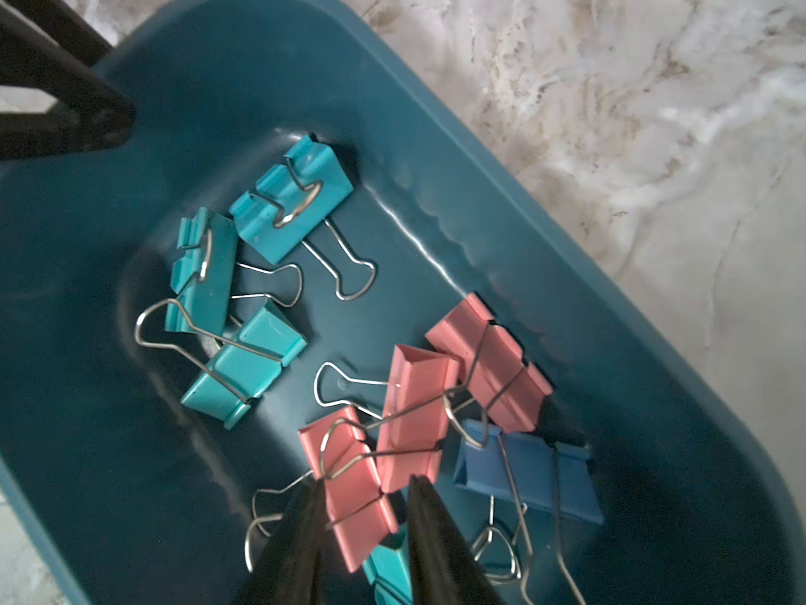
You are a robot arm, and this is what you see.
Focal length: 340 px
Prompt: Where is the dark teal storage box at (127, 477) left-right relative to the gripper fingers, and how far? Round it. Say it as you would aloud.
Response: Left by nine centimetres.

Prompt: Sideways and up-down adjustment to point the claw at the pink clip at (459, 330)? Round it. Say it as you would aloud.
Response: Right by four centimetres; up by one centimetre.

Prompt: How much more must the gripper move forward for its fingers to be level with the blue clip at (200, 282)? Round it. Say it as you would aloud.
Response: Seven centimetres.

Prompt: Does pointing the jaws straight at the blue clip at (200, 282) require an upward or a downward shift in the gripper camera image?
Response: Up.

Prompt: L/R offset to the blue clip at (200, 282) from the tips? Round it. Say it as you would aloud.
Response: Left by seven centimetres.

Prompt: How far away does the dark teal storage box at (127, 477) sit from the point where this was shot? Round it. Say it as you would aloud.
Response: Thirteen centimetres.

